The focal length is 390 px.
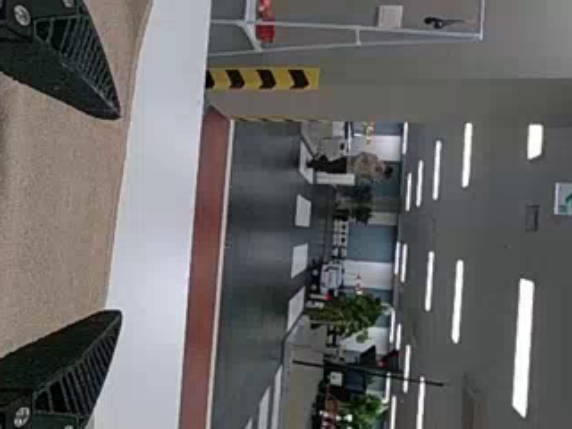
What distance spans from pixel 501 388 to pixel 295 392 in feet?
13.440

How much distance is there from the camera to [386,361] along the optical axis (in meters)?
6.525

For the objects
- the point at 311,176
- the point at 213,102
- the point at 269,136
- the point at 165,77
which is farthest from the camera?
the point at 311,176

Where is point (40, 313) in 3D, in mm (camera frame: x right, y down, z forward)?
(-212, 86, 326)

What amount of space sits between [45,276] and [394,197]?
10734mm

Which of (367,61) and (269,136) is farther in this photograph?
(269,136)

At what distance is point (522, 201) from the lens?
4.025 meters

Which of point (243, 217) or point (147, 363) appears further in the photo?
point (243, 217)

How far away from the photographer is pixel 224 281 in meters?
3.464

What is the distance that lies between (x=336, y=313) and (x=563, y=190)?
21.033 ft

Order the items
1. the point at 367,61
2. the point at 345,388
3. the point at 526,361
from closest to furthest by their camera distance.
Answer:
the point at 367,61 < the point at 526,361 < the point at 345,388

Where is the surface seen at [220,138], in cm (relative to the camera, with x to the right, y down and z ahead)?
(-52.0, -60.2, 306.2)

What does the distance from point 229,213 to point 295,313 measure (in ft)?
14.176

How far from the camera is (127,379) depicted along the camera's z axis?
0.480m

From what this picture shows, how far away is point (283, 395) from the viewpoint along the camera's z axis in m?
6.332

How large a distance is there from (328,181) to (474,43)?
24.269 feet

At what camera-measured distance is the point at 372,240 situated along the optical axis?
10.662 meters

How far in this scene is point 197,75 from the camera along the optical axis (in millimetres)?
601

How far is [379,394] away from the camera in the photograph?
10029 mm

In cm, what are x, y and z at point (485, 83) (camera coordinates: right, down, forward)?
(104.1, -68.8, 204.8)

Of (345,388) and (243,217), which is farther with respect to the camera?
(345,388)

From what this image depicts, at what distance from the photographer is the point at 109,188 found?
405mm

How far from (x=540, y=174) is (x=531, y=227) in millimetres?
503
